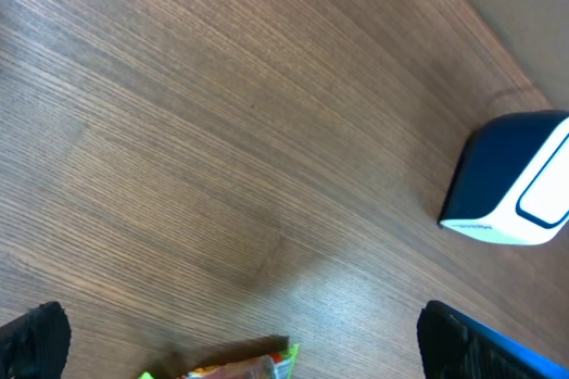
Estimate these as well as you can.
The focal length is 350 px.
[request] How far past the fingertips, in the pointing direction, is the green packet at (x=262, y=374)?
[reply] 113 millimeters
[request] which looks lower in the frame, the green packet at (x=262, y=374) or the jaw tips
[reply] the green packet at (x=262, y=374)
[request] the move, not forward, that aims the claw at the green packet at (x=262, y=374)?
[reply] 14 millimeters right, then 171 millimeters down
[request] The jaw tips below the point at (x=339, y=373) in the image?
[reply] no
